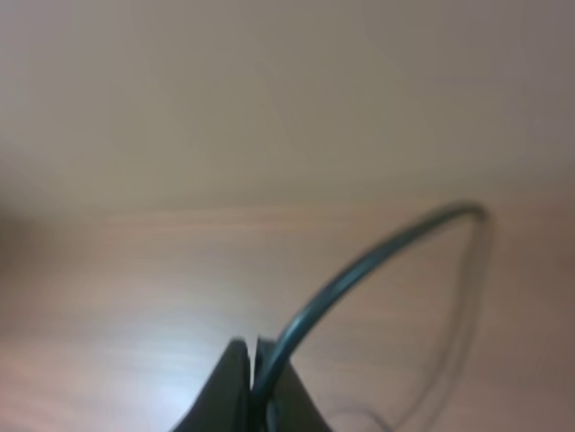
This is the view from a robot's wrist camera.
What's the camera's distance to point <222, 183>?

I'd say 59.5 centimeters.

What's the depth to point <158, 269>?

Roughly 65.8 centimeters.

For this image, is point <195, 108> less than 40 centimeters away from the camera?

no

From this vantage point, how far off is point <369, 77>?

It's roughly 41.3 centimeters from the lens.

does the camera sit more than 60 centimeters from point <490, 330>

no

